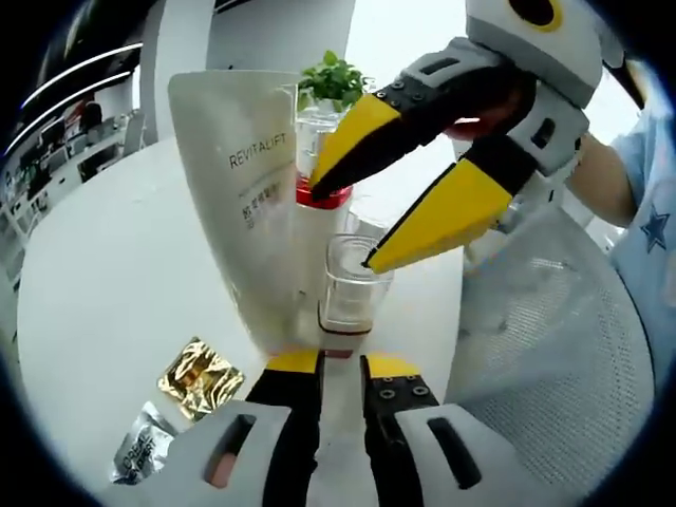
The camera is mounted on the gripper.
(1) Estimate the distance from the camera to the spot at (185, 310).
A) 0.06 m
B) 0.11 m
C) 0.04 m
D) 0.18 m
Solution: D
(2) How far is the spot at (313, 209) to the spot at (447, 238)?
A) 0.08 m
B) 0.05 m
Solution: A
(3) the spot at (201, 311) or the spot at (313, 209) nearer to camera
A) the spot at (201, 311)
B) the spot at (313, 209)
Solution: B
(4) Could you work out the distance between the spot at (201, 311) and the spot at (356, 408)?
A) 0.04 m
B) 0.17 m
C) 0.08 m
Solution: B
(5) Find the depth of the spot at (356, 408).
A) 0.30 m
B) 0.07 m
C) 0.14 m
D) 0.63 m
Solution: C
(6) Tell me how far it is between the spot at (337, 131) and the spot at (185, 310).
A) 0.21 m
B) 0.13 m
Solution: A
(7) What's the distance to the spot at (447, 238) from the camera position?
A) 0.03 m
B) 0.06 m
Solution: B
